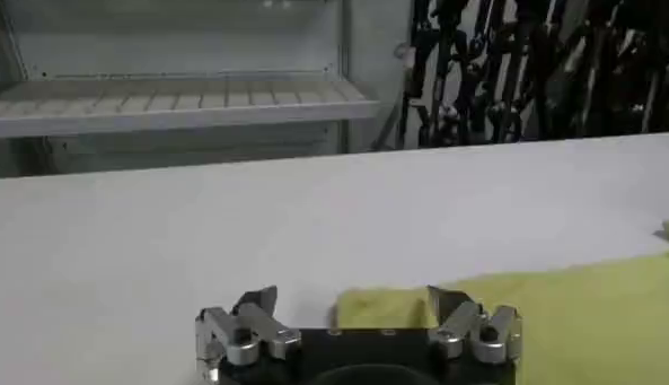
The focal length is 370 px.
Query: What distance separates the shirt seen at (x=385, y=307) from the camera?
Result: Approx. 231 mm.
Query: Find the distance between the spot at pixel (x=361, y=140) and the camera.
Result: Approx. 1281 mm.
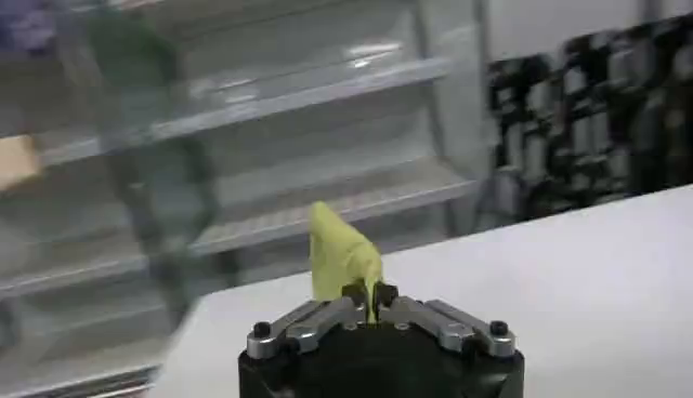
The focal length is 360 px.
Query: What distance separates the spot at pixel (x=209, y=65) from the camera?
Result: Approx. 1088 mm.
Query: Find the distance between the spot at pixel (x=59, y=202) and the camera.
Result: Approx. 1057 mm.
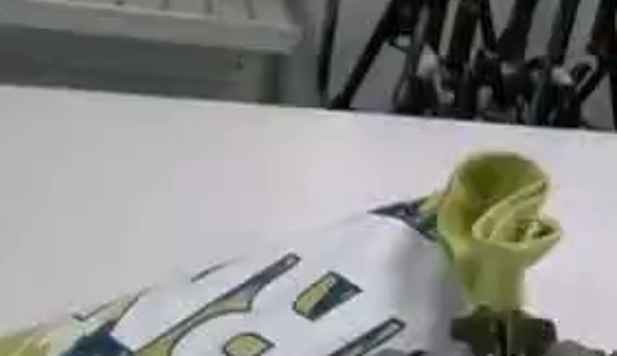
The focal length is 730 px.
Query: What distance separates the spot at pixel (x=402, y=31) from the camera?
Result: Approx. 1373 mm.
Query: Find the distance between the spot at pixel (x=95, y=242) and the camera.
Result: Approx. 410 mm.
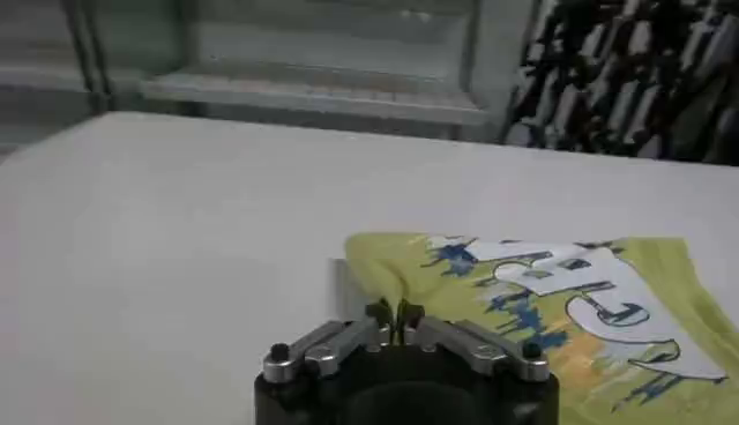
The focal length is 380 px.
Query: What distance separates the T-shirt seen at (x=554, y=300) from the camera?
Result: Approx. 279 mm.
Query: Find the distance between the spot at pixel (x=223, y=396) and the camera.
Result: Approx. 194 mm.
